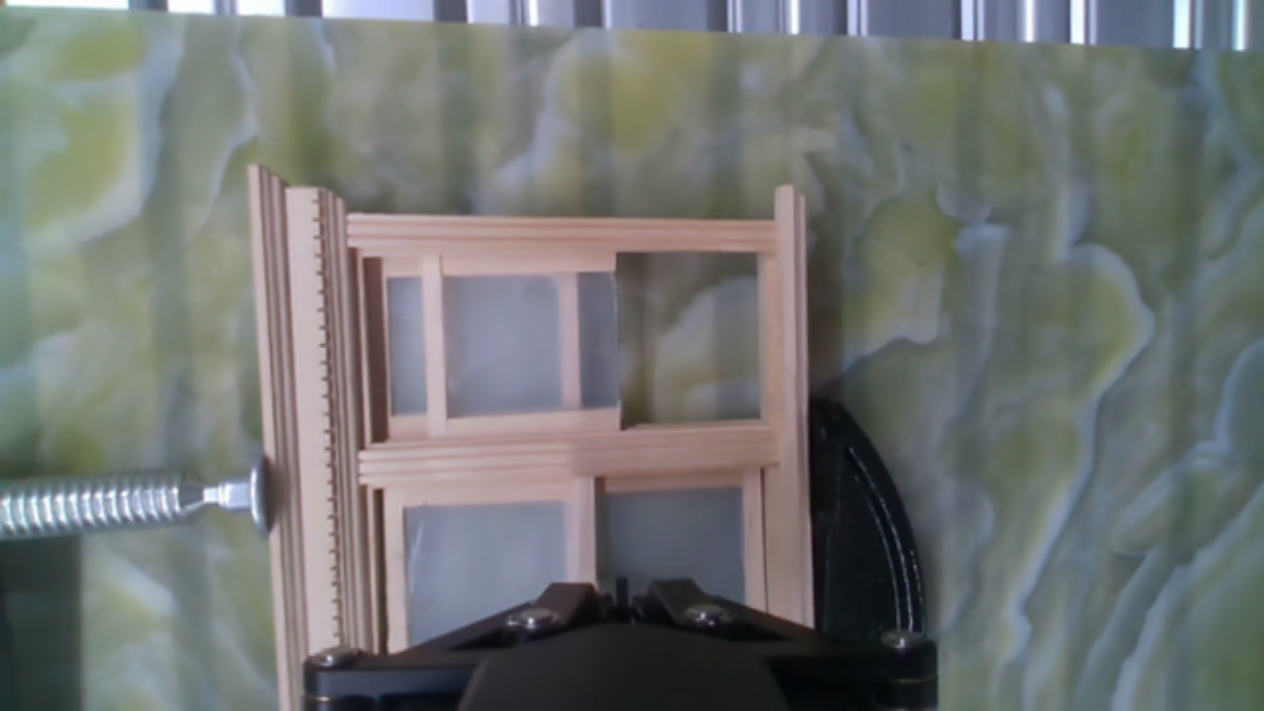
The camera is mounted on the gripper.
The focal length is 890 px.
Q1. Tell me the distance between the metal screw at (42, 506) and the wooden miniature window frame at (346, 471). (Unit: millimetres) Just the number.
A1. 72

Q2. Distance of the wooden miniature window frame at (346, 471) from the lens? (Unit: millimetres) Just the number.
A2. 239

